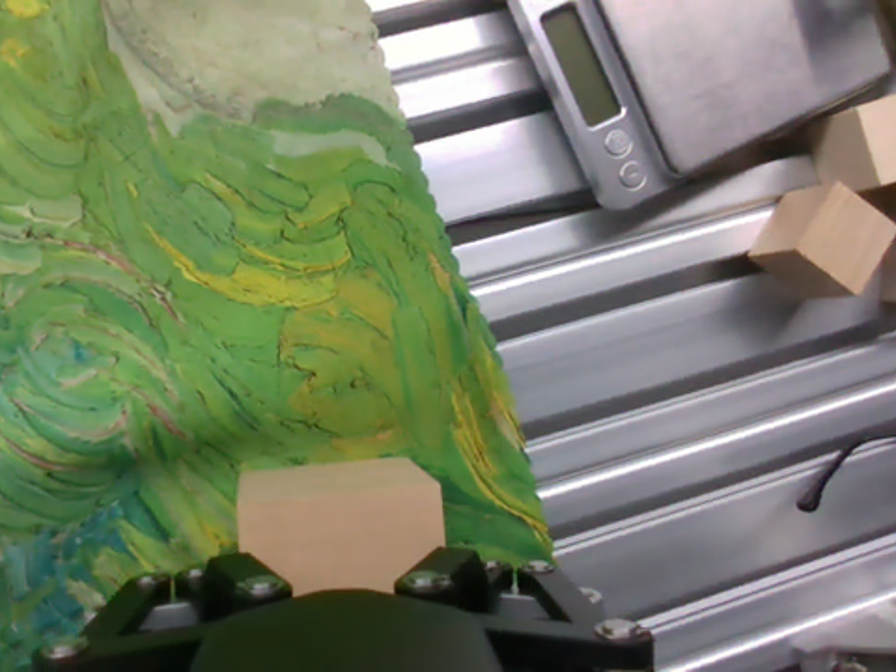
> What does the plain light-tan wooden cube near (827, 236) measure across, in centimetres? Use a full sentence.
Side to side, the width of the plain light-tan wooden cube near (827, 236) is about 4.0 centimetres.
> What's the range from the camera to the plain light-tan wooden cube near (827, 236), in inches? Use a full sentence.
The camera is separated from the plain light-tan wooden cube near (827, 236) by 11.7 inches.
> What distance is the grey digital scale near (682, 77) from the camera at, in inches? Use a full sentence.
Looking through the camera, the grey digital scale near (682, 77) is about 11.7 inches away.
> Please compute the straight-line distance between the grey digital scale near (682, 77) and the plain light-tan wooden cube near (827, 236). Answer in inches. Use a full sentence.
The direct distance between the grey digital scale near (682, 77) and the plain light-tan wooden cube near (827, 236) works out to 3.0 inches.
